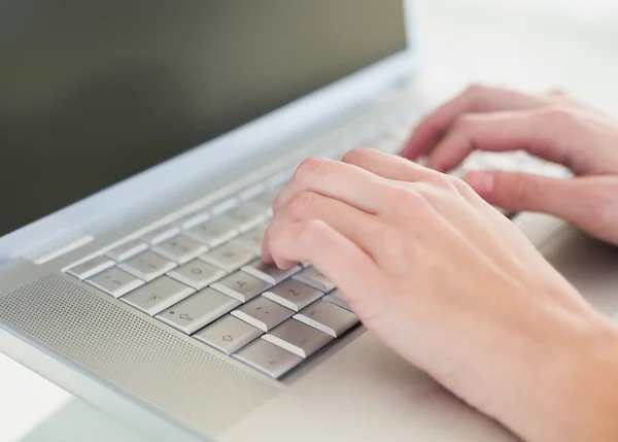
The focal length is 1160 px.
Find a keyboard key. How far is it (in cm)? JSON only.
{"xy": [198, 310], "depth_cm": 43.4}
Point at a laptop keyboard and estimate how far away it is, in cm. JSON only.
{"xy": [231, 277], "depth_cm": 45.5}
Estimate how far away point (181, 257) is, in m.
0.467
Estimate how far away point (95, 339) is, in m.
0.419
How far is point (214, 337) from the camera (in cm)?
41.9
